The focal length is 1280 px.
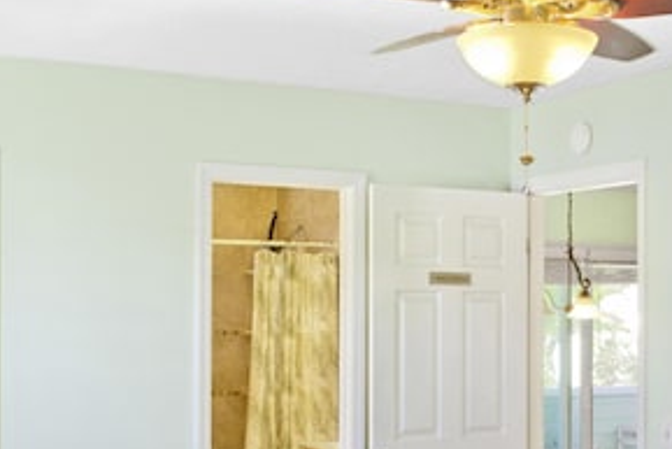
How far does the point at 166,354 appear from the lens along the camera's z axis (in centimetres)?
479

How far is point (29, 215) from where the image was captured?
4628 mm

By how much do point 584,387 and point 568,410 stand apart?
7.8 inches

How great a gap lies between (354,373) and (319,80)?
1151mm

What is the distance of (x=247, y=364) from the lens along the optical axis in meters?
7.12

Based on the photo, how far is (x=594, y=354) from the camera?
887 cm

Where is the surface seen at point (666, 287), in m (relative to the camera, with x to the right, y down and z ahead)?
(1.18, 0.22, 4.48)

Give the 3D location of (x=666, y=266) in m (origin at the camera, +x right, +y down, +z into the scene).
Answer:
(1.18, 0.15, 4.49)

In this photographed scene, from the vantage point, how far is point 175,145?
4.87 metres

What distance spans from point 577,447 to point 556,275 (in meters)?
1.19

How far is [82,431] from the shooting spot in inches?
183

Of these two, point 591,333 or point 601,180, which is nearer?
point 601,180

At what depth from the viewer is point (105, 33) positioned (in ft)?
13.9

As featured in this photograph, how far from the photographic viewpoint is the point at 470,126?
17.9 ft

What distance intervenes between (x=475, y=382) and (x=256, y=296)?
73.7 inches

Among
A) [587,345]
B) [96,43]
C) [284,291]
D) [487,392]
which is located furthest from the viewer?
[587,345]

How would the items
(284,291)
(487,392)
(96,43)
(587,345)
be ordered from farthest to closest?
(587,345), (284,291), (487,392), (96,43)

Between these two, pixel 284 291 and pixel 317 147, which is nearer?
pixel 317 147

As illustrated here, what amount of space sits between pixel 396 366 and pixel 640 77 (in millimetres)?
1450

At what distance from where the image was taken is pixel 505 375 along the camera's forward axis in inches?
206

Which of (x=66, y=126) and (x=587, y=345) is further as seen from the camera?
(x=587, y=345)

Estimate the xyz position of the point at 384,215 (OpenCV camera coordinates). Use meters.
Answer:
(0.19, -0.04, 5.05)

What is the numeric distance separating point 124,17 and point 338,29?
650 millimetres
